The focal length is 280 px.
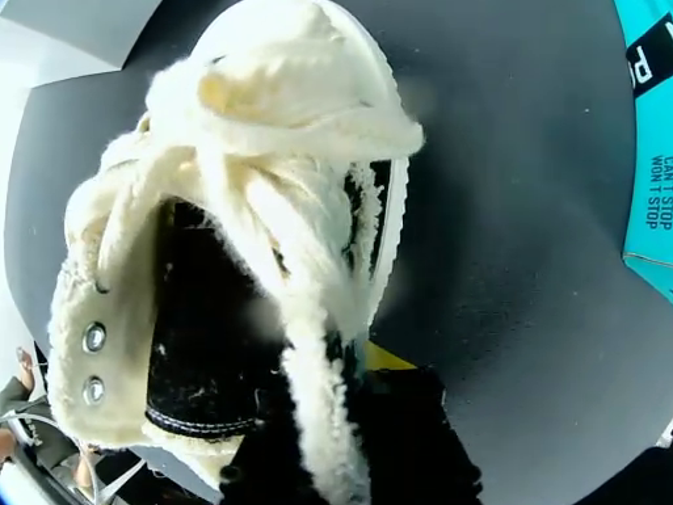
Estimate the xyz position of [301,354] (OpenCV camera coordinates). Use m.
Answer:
(-0.008, 0.023, 0.060)

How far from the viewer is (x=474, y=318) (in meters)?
0.12

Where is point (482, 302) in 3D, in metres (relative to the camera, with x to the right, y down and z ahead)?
(0.070, 0.025, 0.120)

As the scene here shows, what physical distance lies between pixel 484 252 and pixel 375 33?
0.13m

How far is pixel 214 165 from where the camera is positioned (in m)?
0.06

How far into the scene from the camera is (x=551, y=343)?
4.57 inches

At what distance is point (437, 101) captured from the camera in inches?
4.38

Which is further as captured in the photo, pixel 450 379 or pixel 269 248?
pixel 450 379

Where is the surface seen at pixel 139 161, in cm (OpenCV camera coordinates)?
(-5.1, -2.3, 5.5)

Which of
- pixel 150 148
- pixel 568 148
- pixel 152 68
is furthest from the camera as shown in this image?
pixel 152 68

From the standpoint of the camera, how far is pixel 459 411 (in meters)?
0.13

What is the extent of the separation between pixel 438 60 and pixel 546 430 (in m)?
0.25

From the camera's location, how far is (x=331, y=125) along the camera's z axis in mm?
66

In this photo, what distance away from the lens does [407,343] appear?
0.13 metres

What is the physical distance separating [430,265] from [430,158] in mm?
49

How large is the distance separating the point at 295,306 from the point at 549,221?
0.425 ft

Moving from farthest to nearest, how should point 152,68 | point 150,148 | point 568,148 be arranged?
point 152,68 > point 568,148 > point 150,148

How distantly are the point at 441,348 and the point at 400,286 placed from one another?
4.0cm

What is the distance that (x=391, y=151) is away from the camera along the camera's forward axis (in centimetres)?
7.6

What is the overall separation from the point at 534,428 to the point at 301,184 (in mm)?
207

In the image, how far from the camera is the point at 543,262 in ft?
0.37

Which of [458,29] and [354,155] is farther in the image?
[458,29]

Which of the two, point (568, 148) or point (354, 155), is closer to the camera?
point (354, 155)
